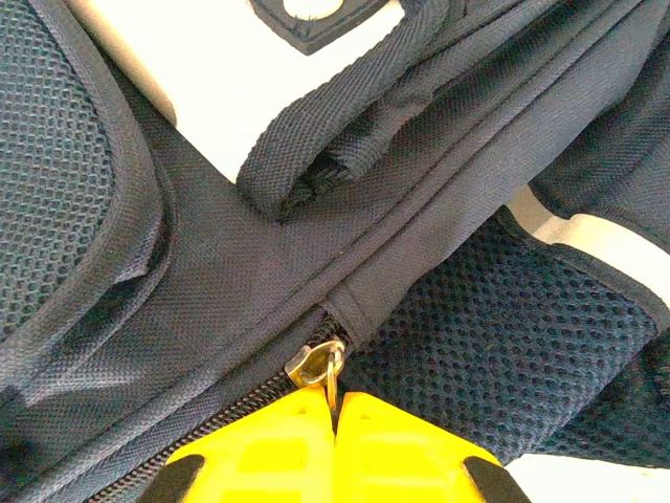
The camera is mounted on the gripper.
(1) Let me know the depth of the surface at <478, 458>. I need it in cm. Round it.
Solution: The depth is 6cm.
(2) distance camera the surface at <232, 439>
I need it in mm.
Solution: Depth: 69mm.
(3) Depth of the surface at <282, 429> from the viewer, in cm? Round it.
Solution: Around 7cm.
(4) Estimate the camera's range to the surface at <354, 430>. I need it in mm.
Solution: Around 72mm.
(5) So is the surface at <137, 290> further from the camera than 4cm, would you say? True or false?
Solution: true
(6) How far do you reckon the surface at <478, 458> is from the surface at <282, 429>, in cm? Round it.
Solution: Looks like 3cm.
